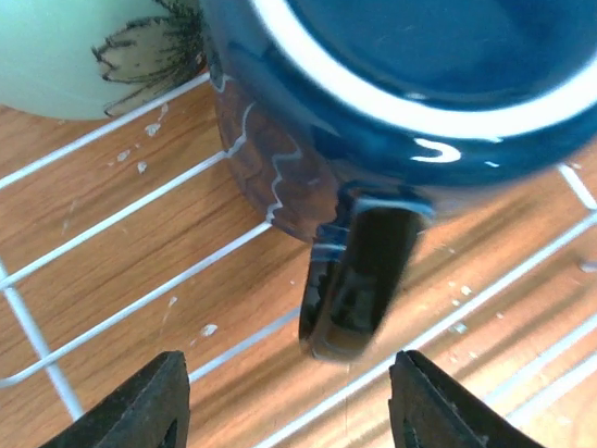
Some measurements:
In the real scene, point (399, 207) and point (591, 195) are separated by 15.5 centimeters, point to point.
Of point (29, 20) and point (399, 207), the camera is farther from point (29, 20).
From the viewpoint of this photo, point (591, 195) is 18.5 centimeters away.
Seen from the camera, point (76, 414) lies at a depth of 15.8 centimeters.
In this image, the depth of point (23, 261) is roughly 16.3 centimeters.
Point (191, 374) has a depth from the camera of 16.3 centimeters.
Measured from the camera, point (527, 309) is 17.7 centimeters away.
